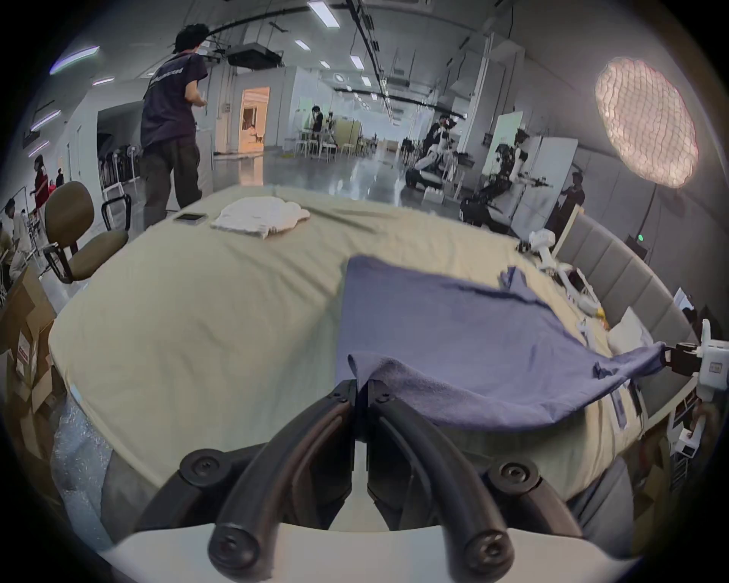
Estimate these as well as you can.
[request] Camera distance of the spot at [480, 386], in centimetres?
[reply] Maybe 30.2 centimetres.
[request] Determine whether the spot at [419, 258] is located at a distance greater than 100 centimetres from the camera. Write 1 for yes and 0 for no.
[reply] 0
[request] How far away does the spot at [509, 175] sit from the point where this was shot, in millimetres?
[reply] That's 1957 millimetres.
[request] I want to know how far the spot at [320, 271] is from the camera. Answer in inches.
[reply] It's about 17.9 inches away.
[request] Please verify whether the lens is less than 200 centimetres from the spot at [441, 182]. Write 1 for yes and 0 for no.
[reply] 0
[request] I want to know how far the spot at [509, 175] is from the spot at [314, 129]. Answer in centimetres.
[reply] 545.9 centimetres
